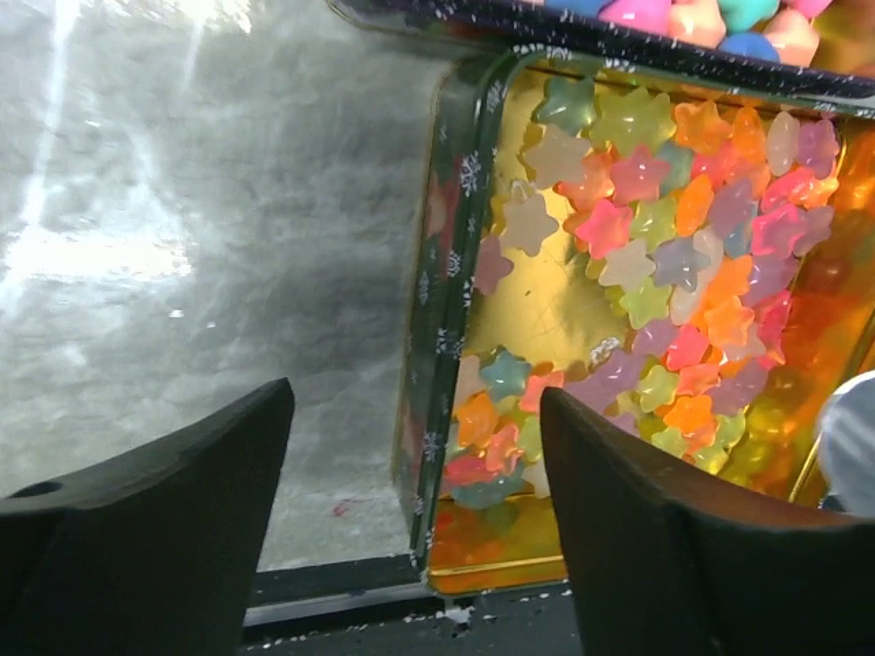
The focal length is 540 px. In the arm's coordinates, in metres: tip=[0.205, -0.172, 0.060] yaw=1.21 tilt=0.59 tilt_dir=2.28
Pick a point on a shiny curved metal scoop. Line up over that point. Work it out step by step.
Shiny curved metal scoop: at (845, 424)
Spot straight below the gripper: (377, 330)
Offset right in the image ≈ 0.121 m
Offset up in the image ≈ -0.010 m
Image right, in the arm's axes = (cos(yaw), sin(yaw)) = (cos(1.21), sin(1.21)) = (0.353, 0.936)
Image up, in the arm's axes = (-sin(yaw), cos(yaw)) = (-0.936, 0.353)
Move = offset right * image right + offset up * image up = 0.121 * (0.353, 0.936) + (-0.010) * (-0.936, 0.353) = (0.052, 0.110) m
Target = tip + move = (0.205, -0.172) + (0.052, 0.110) = (0.257, -0.062) m
Length of the move = sqrt(0.052^2 + 0.110^2) = 0.122 m
Lined up to begin with (within 0.02 m)? 0.122 >= 0.02, so no
